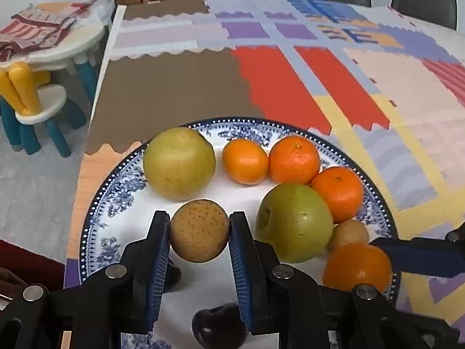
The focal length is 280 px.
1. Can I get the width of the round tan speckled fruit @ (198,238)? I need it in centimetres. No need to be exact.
The physical width of the round tan speckled fruit @ (198,238) comes out to 2 cm.
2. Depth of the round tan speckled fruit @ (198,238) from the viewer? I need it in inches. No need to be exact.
From where the picture was taken, the round tan speckled fruit @ (198,238) is about 4 in away.
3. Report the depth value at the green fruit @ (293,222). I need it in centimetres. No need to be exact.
In this image, the depth of the green fruit @ (293,222) is roughly 14 cm.
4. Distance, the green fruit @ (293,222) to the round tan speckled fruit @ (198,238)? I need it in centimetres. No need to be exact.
The 3D distance between the green fruit @ (293,222) and the round tan speckled fruit @ (198,238) comes to 6 cm.
